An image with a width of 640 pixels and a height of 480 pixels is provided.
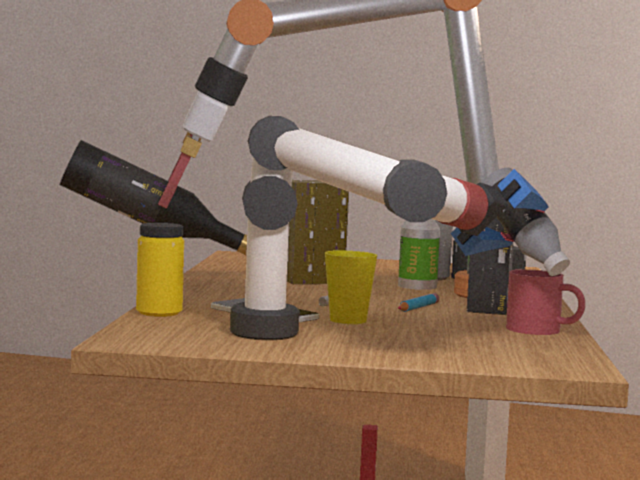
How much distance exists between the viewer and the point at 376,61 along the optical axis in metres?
4.856

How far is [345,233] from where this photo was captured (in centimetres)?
186.4

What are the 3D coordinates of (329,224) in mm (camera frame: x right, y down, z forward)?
(15, -25, 1851)

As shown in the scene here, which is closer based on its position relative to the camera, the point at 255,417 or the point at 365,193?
the point at 365,193

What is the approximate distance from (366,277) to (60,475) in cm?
245.0

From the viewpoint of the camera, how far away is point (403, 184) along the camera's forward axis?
4.023ft

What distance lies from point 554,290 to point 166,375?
532mm

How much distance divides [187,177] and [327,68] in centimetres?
80.1

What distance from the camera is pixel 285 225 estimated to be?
1382 millimetres

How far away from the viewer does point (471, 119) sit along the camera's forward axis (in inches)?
68.90

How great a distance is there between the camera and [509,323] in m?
1.526

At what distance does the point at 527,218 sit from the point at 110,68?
398.9 cm

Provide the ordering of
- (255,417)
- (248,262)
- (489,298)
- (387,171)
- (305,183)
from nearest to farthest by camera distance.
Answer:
(387,171) < (248,262) < (489,298) < (305,183) < (255,417)

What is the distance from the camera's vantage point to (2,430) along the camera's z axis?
4148 millimetres

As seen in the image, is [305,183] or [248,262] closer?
[248,262]

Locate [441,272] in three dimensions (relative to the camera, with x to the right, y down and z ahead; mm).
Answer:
(208, 56, 1950)

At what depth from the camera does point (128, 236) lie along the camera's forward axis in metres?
5.208

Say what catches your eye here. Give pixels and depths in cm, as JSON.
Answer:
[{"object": "box", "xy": [315, 230], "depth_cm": 184.4}, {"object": "marker", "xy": [419, 302], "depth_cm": 165.6}]
